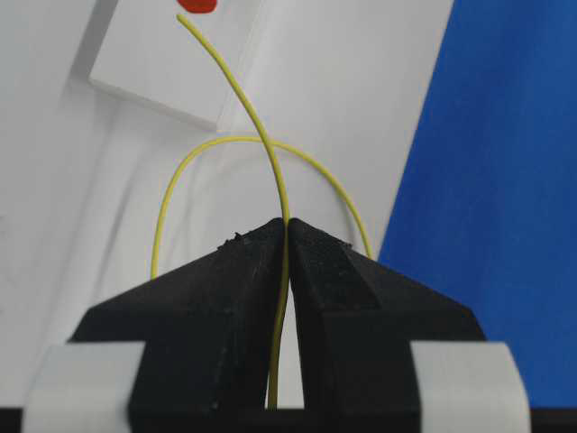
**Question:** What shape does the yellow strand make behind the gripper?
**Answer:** A curved arch

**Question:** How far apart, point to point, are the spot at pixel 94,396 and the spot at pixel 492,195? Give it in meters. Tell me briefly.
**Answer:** Close to 0.253 m.

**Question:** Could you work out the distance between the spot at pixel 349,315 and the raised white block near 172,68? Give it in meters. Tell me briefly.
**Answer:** Best guess: 0.180 m.

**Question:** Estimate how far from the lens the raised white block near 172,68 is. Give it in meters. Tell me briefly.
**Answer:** Somewhere near 0.232 m.

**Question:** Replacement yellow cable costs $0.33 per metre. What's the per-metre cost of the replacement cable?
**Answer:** It costs $0.33 per metre.

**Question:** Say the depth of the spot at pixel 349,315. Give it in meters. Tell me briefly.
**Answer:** Somewhere near 0.076 m.

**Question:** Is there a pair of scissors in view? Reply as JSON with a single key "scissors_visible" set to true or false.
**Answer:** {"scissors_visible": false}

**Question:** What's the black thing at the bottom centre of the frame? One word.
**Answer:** gripper

